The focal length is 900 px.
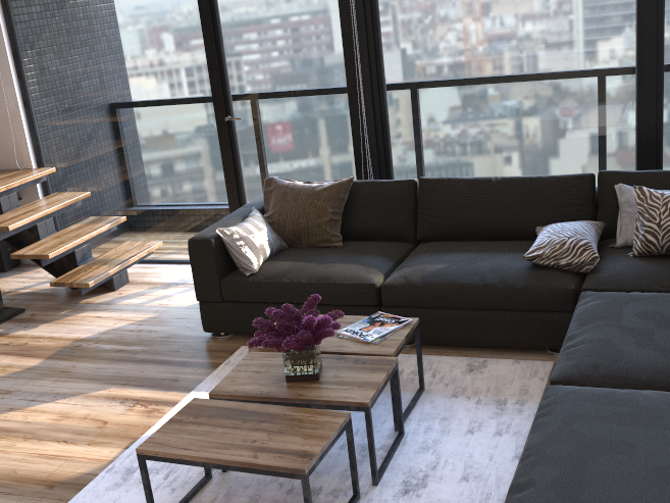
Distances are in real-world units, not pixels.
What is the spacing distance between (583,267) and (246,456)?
209 cm

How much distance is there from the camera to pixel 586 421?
2907 mm

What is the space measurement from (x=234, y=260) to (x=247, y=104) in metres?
1.43

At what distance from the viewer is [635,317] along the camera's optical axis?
3.65 metres

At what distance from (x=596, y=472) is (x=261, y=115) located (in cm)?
383

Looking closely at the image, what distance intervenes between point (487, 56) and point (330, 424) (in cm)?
290

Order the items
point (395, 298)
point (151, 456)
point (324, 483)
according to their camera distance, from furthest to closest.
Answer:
point (395, 298) → point (324, 483) → point (151, 456)

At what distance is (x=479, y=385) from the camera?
4.06 metres

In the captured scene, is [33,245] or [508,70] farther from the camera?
[33,245]

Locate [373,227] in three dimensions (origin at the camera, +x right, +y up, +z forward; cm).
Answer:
(22, 14, 517)

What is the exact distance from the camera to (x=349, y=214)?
5.23m

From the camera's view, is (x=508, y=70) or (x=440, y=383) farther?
(x=508, y=70)

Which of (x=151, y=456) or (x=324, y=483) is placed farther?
(x=324, y=483)

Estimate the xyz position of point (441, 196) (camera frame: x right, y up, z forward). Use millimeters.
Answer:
(584, 302, 5016)

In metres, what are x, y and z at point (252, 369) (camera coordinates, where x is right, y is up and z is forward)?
(-0.33, -0.48, 3.64)

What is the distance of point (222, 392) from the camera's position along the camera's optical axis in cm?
346

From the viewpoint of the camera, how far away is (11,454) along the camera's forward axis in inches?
154

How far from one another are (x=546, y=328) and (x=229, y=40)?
285 centimetres

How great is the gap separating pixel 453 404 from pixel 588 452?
1.22 meters

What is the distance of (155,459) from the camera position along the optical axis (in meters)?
3.07

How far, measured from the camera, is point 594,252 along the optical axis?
4.28 meters

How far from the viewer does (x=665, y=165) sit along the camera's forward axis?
5110 mm

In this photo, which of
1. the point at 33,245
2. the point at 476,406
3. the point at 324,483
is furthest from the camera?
the point at 33,245
